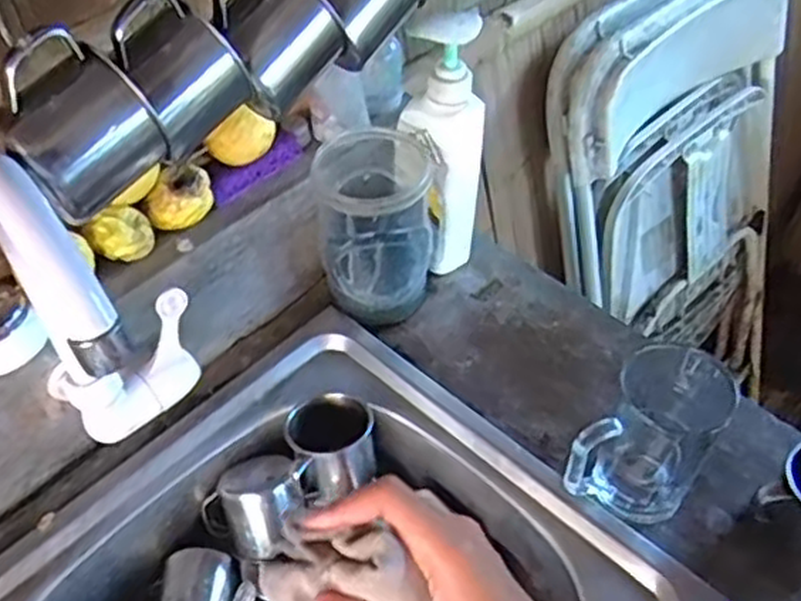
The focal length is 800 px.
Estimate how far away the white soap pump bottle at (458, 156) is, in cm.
68.9
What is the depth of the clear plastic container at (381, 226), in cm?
70.7
